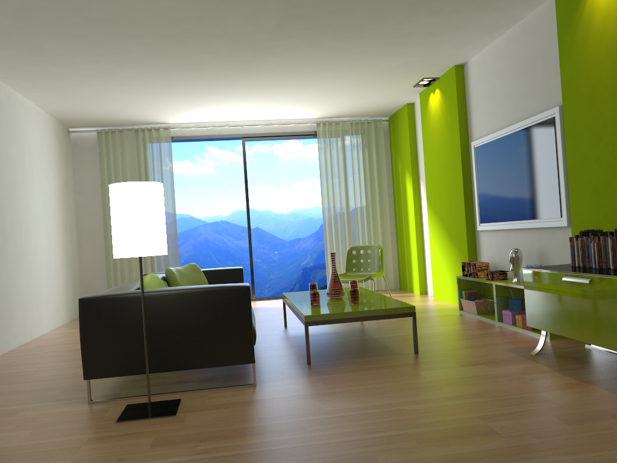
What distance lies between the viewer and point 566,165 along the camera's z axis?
4.12m

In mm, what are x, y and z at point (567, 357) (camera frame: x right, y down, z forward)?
(1687, 817, 3476)

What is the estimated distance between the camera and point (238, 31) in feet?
14.6

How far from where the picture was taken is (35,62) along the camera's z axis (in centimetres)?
486

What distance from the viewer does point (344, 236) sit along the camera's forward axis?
26.2 ft

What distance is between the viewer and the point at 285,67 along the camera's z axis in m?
5.47

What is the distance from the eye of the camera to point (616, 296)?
2807 mm

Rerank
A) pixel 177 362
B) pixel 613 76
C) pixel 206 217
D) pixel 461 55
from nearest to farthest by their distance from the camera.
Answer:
pixel 177 362, pixel 613 76, pixel 461 55, pixel 206 217

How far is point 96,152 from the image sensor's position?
7.61 meters

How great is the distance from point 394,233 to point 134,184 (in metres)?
5.85

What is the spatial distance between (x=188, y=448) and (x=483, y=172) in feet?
13.6

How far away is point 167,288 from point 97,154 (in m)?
5.04

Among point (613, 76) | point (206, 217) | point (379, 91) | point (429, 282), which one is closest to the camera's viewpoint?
point (613, 76)

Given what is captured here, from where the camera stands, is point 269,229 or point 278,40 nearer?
point 278,40

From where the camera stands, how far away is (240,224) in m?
14.0

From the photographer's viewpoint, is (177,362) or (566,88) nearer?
(177,362)

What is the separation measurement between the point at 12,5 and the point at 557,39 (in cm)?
401

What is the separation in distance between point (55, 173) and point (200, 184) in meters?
7.09

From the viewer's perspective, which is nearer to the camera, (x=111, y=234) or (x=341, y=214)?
(x=111, y=234)

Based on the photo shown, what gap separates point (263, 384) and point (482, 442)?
149 centimetres

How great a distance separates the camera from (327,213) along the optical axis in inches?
312

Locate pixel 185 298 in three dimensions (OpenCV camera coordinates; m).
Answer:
(-0.74, 0.40, 3.21)

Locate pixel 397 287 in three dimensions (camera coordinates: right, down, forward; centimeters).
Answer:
(137, 86, 820)
